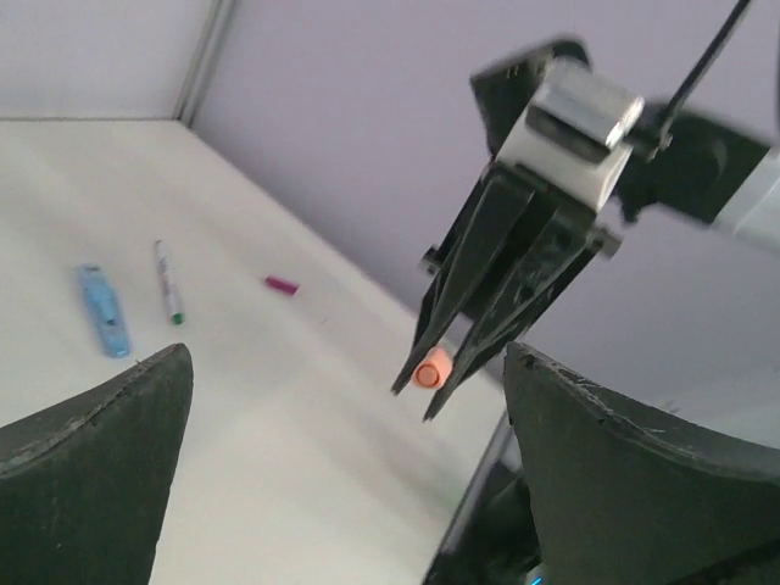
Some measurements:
If someone who confuses left with right were asked to point at the object on the left here, which would they point at, the white marker pen at column 173, row 301 or the short salmon-orange pen cap at column 432, row 372?
A: the short salmon-orange pen cap B: the white marker pen
A
Is the short salmon-orange pen cap at column 432, row 372's center x pixel coordinate greater than the white marker pen at column 173, row 301's?
A: no B: yes
B
